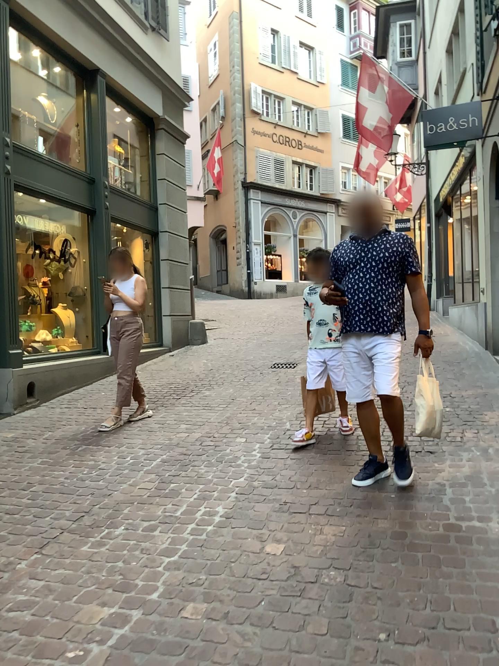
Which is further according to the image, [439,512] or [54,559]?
[439,512]

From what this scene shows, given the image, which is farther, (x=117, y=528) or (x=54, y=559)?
(x=117, y=528)

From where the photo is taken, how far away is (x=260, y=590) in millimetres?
2230

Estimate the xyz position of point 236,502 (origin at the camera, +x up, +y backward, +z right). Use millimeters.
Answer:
(-989, -3109, -67)

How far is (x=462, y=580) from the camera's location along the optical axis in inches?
86.6

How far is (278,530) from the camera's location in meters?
2.73

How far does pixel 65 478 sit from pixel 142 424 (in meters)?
1.32

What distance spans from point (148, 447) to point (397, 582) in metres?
2.44

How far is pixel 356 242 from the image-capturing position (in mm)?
3352

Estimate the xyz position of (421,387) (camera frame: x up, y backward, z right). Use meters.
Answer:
(-0.34, -3.06, 0.95)

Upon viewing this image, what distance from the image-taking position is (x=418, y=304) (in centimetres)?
323

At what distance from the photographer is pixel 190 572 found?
240cm

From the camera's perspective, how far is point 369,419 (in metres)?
3.35

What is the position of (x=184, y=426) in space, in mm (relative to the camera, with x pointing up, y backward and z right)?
(-872, -4785, -552)

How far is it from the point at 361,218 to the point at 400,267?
39cm

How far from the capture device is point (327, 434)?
4.18 m

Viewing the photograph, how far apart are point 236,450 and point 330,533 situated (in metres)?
1.48

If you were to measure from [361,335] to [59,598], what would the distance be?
2019 millimetres

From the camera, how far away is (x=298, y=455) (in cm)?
384

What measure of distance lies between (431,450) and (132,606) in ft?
7.65
